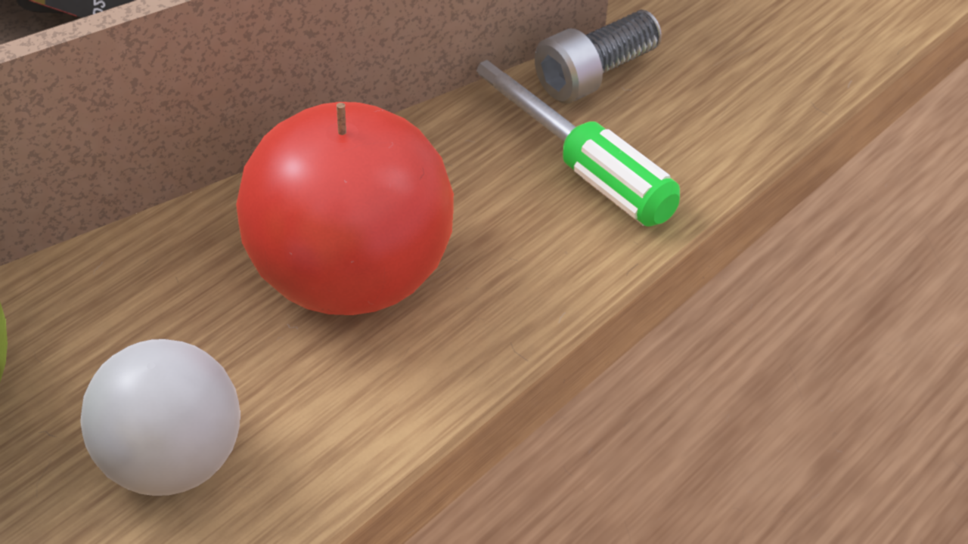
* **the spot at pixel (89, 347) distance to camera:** 0.454 m
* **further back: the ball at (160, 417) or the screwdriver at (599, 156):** the screwdriver
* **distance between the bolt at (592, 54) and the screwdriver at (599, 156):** 0.051 m
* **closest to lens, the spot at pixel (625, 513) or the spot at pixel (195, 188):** the spot at pixel (195, 188)
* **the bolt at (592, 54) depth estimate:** 0.529 m
